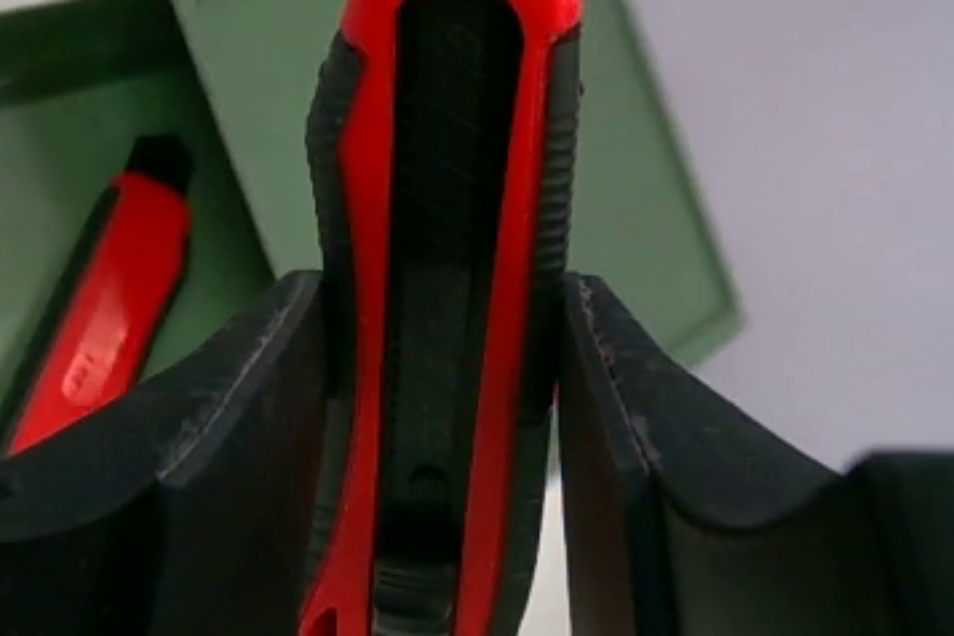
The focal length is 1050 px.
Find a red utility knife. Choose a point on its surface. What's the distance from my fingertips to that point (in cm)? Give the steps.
Where the fingertips would meet: pixel (437, 295), depth ≈ 14.9 cm
Red utility knife: pixel (442, 121), depth ≈ 12.4 cm
Ahead = object depth - fingertip depth = 12.4 - 14.9 = -2.5 cm
Right of the fingertips ≈ 0.1 cm
Down from the fingertips ≈ -2.3 cm
Straight-line distance = √(ahead² + right² + down²) = √((-2.5)² + 0.1² + (-2.3)²) = 3.4 cm
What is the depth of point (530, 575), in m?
0.148
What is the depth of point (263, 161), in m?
0.279
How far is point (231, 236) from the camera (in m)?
0.336
